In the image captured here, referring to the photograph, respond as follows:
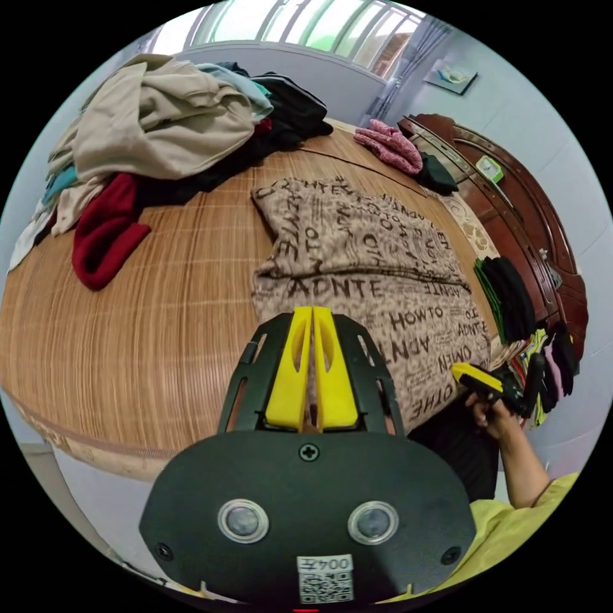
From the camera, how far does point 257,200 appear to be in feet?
1.361

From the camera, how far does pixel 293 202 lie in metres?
0.436

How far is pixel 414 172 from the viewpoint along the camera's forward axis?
3.206 feet

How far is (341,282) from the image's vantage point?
0.421m

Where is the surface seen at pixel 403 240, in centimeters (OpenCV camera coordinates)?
(32.9, -25.0, 55.4)

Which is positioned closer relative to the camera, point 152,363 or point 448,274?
point 152,363

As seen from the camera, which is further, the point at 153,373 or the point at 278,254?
the point at 278,254

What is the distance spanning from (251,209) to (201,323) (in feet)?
1.090

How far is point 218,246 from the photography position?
0.362m

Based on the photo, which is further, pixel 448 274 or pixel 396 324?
pixel 448 274

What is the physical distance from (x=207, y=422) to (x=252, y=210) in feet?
1.630

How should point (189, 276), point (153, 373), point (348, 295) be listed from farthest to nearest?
point (348, 295)
point (189, 276)
point (153, 373)

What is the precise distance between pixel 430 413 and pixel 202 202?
0.836 m

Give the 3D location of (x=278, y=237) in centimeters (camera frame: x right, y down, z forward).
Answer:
(-6.7, -16.5, 38.1)

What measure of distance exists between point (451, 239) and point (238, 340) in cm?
118.5

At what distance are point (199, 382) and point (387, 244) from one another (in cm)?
59.0

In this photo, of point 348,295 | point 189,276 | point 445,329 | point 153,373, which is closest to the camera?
point 153,373

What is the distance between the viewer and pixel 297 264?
379 mm

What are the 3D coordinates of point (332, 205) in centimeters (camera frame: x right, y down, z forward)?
(7.4, -32.6, 49.6)

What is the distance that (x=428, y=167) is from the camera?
36.47 inches

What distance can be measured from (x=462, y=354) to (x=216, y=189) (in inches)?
37.14

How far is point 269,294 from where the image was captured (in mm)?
335

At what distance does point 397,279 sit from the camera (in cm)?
48.4
